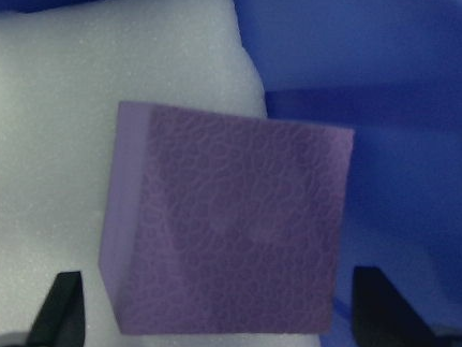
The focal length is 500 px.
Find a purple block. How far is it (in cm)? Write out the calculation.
Position in the image: (227, 221)
Edges: (209, 333), (236, 116)
Span in pixels = √((236 − 209)² + (333 − 116)²) = 219 px
Actual span ≈ 5.9 cm
Depth = focal length × actual span ÷ span in pixels = 500 × 5.9 ÷ 219 = 13.5 cm
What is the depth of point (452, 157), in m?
0.116
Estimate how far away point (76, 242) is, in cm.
18.4
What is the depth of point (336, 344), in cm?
19.6
